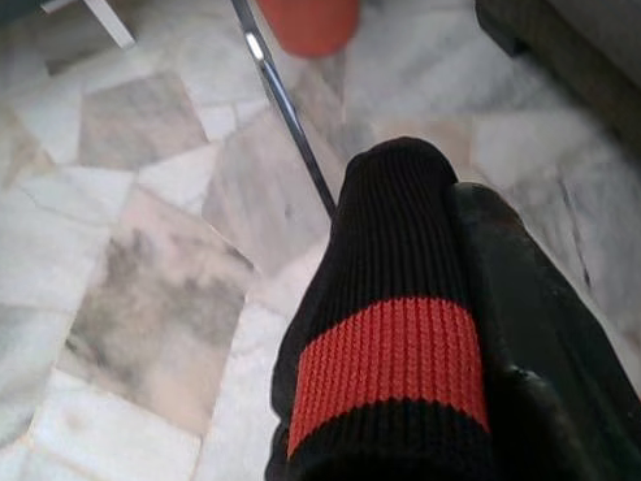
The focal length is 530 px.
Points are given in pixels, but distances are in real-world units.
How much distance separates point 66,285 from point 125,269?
0.380 ft

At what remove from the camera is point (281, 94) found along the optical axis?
0.746 m

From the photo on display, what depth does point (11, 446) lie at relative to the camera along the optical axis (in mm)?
899

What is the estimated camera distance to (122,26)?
1200 mm

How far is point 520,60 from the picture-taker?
998mm

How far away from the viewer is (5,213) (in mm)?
1108

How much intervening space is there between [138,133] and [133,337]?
0.442 m

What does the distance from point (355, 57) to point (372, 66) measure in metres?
0.047

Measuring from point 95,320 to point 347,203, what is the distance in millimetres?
977

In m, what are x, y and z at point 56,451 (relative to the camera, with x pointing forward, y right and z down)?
(0.880, -0.422, 0.338)

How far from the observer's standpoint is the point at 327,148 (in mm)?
1007

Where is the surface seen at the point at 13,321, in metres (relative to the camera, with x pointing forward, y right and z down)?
(0.997, -0.560, 0.148)

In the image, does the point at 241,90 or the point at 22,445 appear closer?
the point at 22,445

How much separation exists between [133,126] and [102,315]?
41.3cm

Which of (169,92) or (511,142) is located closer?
(511,142)

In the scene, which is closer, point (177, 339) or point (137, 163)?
point (177, 339)

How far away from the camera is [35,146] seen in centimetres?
117.0

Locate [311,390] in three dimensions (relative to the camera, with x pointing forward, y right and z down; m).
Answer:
(0.062, -0.001, 0.017)

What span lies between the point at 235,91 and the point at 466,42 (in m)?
0.489

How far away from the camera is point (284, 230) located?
0.952 meters

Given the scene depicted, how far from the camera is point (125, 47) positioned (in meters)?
1.243
